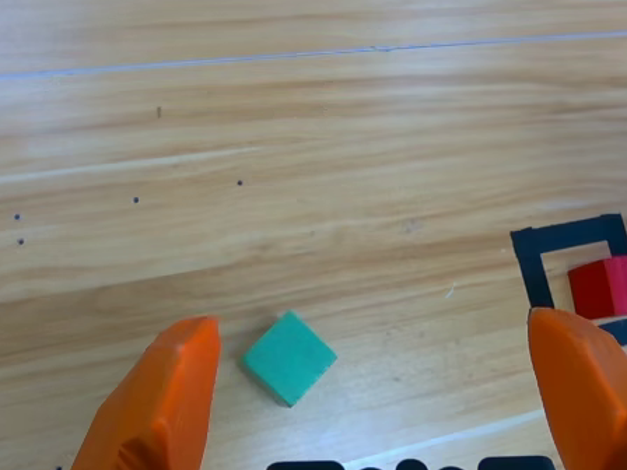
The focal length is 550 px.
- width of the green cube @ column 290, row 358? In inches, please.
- 1.6 in.
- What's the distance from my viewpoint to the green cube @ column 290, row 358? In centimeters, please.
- 31.4 cm.
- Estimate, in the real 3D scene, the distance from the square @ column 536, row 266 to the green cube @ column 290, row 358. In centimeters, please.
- 20.7 cm.
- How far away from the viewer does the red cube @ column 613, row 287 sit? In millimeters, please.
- 377 mm.
